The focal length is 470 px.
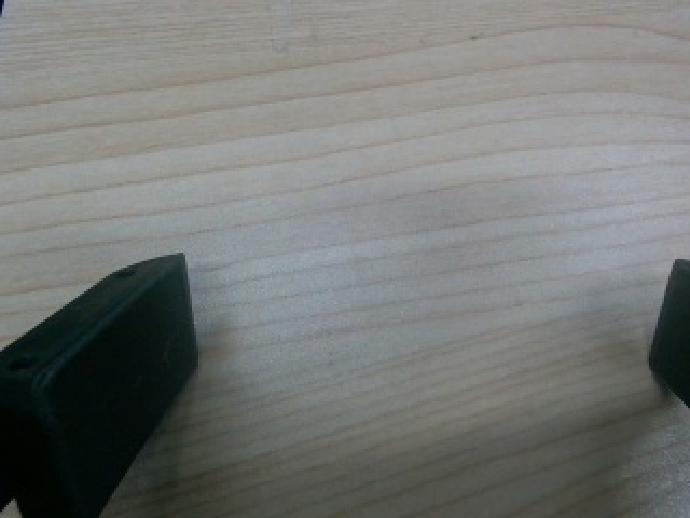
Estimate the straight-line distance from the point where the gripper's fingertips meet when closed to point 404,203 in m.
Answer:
0.021

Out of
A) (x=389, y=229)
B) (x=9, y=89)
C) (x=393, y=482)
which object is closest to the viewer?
(x=393, y=482)

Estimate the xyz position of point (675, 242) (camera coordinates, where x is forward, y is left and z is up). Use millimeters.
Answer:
(104, -78, 4)

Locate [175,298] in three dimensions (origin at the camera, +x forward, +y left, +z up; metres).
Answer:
(0.080, 0.028, -0.007)

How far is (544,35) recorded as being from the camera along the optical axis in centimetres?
13.2

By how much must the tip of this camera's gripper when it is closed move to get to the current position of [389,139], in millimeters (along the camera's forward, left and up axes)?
(8, 7, 39)

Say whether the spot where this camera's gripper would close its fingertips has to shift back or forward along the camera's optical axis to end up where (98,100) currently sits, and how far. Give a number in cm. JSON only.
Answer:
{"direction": "forward", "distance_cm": 2.0}

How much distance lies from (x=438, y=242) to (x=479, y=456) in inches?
1.83

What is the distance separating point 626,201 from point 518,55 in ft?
0.172

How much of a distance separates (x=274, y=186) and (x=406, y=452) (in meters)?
0.068

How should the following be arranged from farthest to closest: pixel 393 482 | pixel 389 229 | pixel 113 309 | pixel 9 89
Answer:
pixel 9 89
pixel 389 229
pixel 393 482
pixel 113 309

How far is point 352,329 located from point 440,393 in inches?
0.90

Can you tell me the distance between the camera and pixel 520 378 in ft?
0.309

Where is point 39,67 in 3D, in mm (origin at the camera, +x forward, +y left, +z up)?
(138, 86, 54)

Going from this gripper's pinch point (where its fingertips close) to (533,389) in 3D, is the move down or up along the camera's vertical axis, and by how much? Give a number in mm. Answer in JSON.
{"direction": "down", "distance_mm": 19}

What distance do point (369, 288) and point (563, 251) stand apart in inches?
1.80

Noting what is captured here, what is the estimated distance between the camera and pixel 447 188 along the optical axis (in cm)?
11.3

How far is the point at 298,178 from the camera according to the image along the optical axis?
0.386ft

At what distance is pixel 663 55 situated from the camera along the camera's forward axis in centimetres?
12.7

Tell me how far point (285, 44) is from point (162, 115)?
4.0 centimetres

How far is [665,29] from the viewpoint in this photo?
13.1cm

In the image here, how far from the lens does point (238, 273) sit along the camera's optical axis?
108mm

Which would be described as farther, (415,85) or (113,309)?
(415,85)

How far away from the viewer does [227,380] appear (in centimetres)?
9.9

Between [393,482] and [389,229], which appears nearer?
[393,482]

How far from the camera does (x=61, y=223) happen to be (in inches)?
4.61

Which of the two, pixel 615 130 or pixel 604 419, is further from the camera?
pixel 615 130
